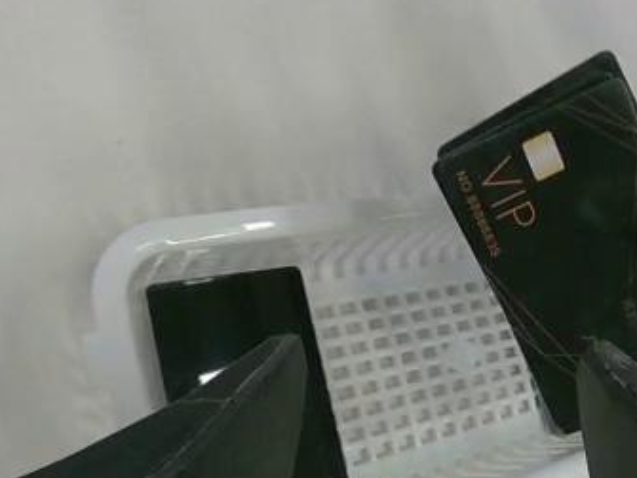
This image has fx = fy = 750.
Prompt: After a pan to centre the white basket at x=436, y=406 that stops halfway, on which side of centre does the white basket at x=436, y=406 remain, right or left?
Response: right

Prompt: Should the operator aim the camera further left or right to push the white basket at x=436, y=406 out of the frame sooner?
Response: left

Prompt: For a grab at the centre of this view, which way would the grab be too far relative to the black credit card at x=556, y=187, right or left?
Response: left

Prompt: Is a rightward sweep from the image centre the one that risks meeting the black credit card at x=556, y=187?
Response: yes

